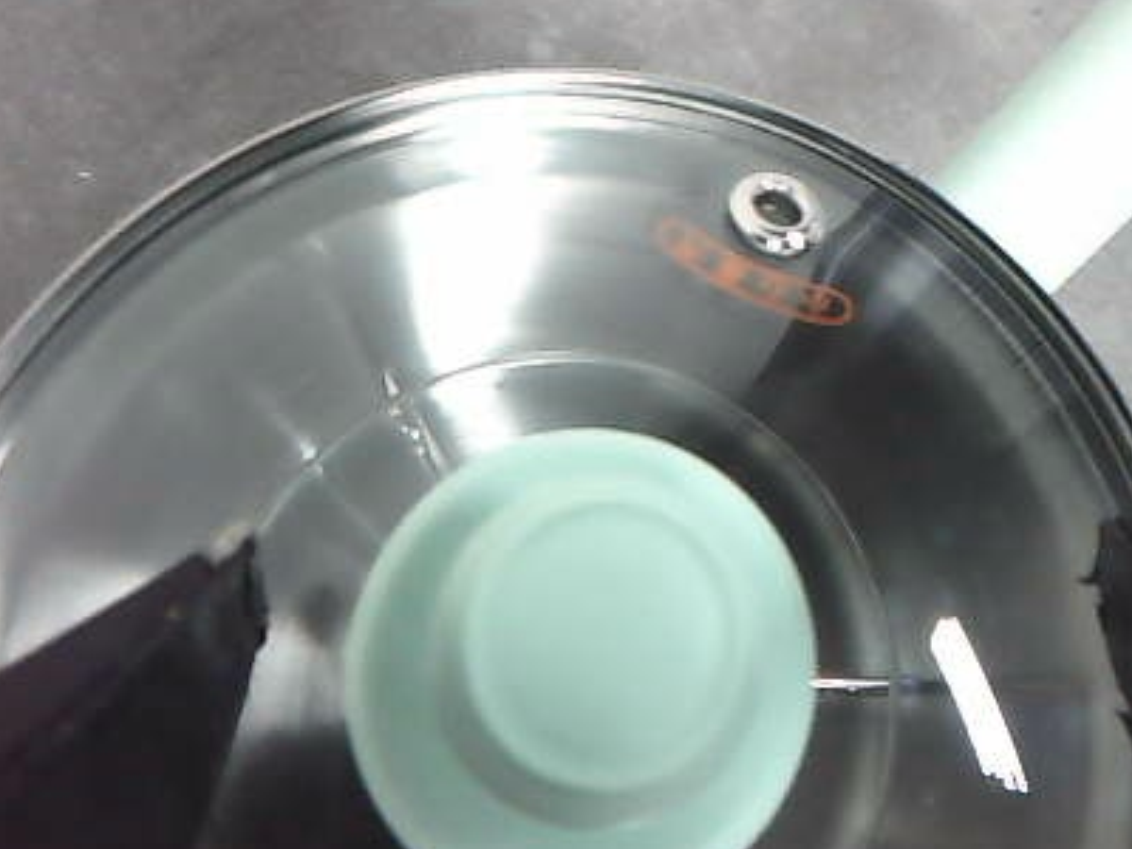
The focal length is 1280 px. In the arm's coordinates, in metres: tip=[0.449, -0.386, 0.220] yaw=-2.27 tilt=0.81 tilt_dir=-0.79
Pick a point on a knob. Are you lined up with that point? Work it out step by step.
Knob: at (581, 666)
Going straight down, the gripper lands at: (691, 570)
Error right in the image ≈ -0.010 m
Error up in the image ≈ -0.008 m
Image right, in the arm's axes = (cos(yaw), sin(yaw)) = (cos(-2.27), sin(-2.27)) = (-0.644, -0.765)
Image up, in the arm's axes = (-sin(yaw), cos(yaw)) = (0.765, -0.644)
Move = error right × image right + error up × image up = -0.010 × (-0.644, -0.765) + (-0.008) × (0.765, -0.644) = (0.000, 0.013) m
New position = tip + move = (0.449, -0.386) + (0.000, 0.013) = (0.449, -0.373) m
Length of the move = √(0.000² + 0.013²) = 0.013 m
Lined up (within 0.02 m)? 0.013 < 0.02, so yes
